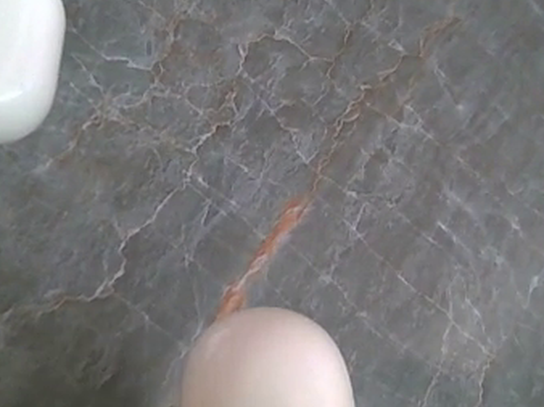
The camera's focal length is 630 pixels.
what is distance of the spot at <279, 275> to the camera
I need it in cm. 17.2cm
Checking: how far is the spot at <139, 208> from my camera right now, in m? 0.158m
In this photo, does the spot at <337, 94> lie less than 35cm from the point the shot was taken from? yes
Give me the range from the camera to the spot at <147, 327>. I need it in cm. 15.0cm
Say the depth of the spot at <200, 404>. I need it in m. 0.072m
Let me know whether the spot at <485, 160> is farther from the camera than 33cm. no
